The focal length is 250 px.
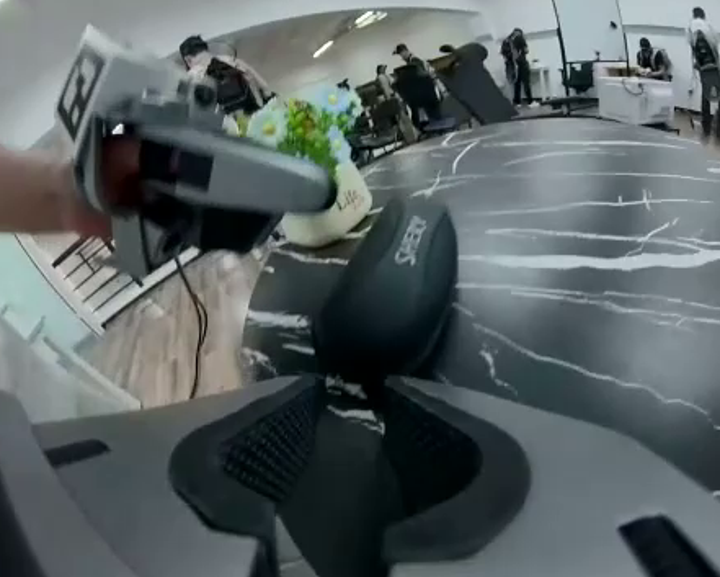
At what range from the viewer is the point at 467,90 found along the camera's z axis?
1024mm

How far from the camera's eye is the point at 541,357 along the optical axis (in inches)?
4.79

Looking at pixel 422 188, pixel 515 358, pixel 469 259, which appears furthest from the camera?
pixel 422 188

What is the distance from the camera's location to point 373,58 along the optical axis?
3626 millimetres

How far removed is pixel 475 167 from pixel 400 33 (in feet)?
19.28

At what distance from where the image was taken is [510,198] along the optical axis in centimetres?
24.2

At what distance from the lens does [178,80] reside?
0.10m

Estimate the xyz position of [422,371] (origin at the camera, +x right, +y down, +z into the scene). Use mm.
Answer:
(37, 50, 143)

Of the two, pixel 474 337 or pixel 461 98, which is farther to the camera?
pixel 461 98

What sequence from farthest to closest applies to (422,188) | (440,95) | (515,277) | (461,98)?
(440,95) → (461,98) → (422,188) → (515,277)

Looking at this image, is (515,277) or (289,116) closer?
(515,277)

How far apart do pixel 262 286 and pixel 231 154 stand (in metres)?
0.19

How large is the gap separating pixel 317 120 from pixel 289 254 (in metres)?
0.17

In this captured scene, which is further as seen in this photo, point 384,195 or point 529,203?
point 384,195

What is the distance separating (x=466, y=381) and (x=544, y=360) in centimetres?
4.7

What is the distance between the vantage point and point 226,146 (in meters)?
0.09

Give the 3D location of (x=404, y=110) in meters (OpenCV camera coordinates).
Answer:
(0.550, -2.140, 2.500)

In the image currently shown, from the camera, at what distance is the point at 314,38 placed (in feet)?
10.95

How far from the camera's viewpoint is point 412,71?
6.456 feet

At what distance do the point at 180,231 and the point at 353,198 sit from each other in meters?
0.20

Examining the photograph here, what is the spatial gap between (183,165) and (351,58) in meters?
5.64

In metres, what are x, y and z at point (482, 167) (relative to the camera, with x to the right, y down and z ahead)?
(0.188, -0.180, 0.324)

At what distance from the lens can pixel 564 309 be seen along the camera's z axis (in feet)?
0.44
